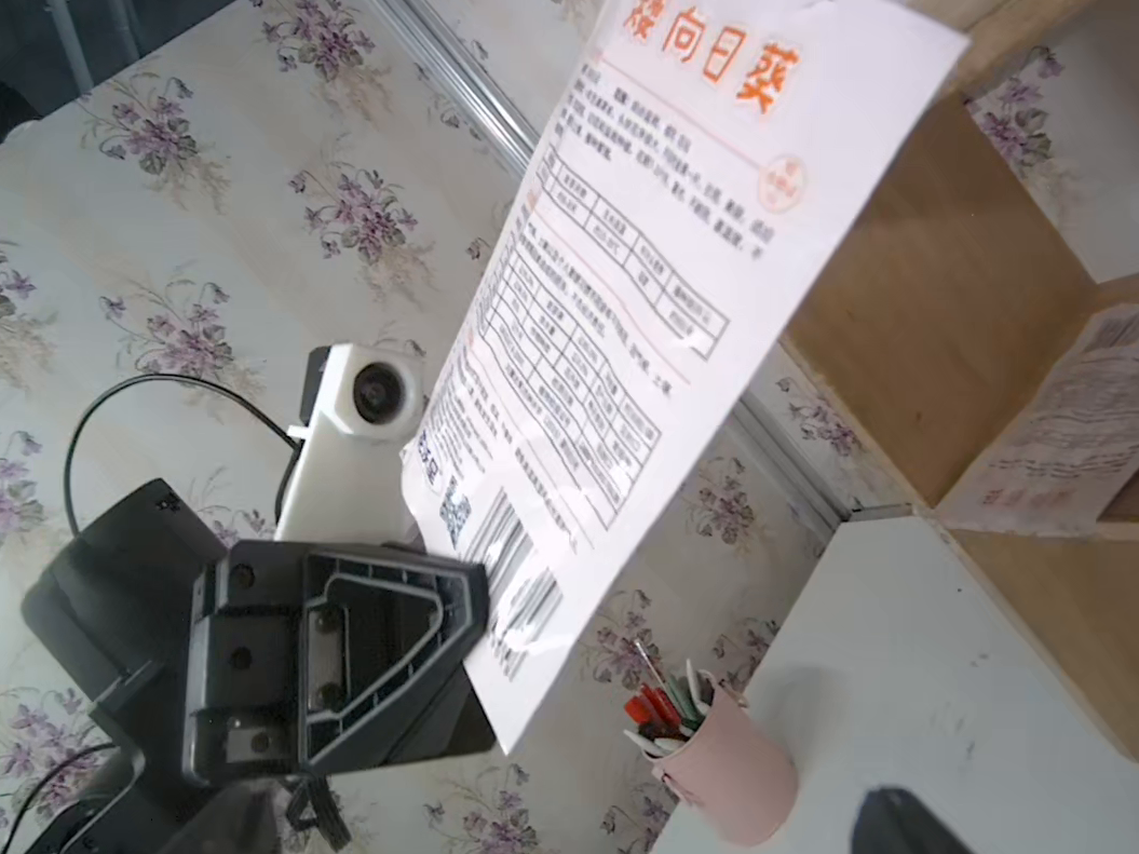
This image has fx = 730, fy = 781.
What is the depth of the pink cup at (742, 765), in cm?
62.9
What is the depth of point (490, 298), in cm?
22.3
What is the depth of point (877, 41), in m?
0.13
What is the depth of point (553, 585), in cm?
17.9
